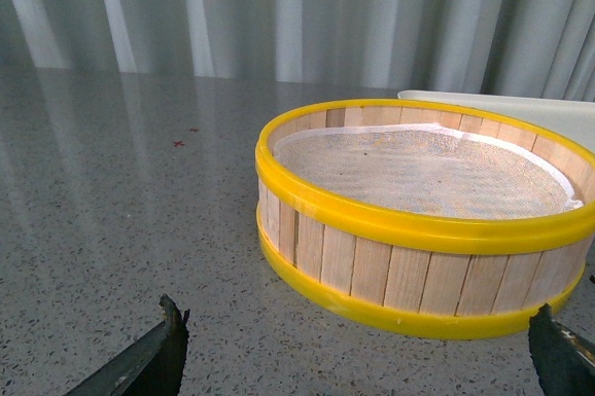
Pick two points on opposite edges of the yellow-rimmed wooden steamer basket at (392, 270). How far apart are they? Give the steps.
Real size: about 17.9 cm
Edge pixels: (260, 195), (591, 242)
Apparent size = sqrt((591 - 260)^2 + (242 - 195)^2) = 334 px
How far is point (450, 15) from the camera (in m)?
0.658
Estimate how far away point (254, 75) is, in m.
0.732
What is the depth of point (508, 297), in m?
0.199
